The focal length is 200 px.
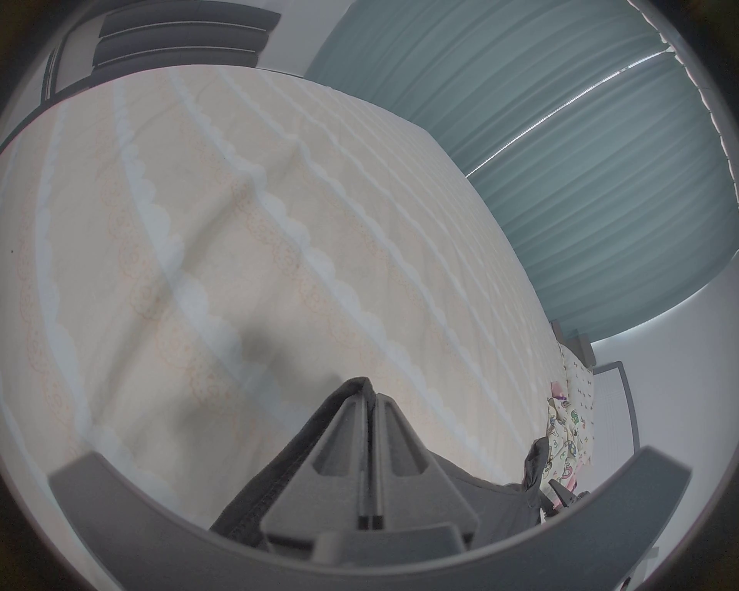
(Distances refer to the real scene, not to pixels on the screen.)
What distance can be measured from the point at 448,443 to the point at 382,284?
0.518 ft

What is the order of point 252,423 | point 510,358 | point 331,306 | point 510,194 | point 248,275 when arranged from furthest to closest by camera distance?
point 510,194 → point 510,358 → point 331,306 → point 248,275 → point 252,423

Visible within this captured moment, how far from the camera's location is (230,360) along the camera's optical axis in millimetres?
84

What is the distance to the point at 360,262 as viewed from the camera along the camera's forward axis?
0.17 meters

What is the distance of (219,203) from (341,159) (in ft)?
0.56

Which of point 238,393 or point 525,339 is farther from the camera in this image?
point 525,339

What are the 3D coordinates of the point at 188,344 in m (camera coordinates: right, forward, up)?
(-0.086, 0.073, -0.024)

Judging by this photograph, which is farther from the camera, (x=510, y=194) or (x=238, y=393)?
(x=510, y=194)

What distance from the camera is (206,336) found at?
0.08m

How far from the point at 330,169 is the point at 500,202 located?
55.08 inches

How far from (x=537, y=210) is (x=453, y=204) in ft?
3.68

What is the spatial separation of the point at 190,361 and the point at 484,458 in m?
0.29

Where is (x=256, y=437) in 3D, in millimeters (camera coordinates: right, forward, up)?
(-55, 77, -69)

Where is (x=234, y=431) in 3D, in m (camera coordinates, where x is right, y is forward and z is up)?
(-0.064, 0.072, -0.065)

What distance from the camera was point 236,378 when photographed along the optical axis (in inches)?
3.26

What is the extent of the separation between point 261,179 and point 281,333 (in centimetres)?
12.2

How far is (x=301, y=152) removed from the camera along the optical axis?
0.581 ft

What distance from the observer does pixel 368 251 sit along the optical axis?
6.94 inches

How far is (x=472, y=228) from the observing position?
0.45 metres

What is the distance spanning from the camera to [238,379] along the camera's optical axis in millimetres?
83

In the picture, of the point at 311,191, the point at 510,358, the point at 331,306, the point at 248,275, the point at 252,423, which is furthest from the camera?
the point at 510,358

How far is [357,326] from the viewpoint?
0.456ft

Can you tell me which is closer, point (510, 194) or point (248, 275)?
point (248, 275)
